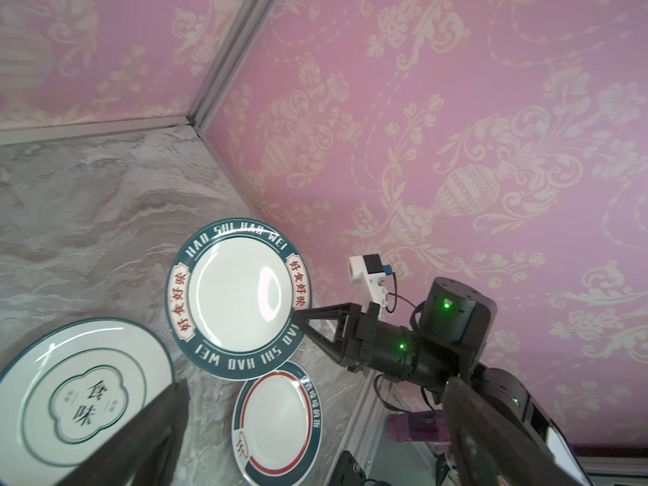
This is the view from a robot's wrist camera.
camera-to-pixel (274, 85) distance:
56 cm
camera-to-pixel (515, 306) distance:
51 cm
camera-to-pixel (160, 163) distance:
53 cm
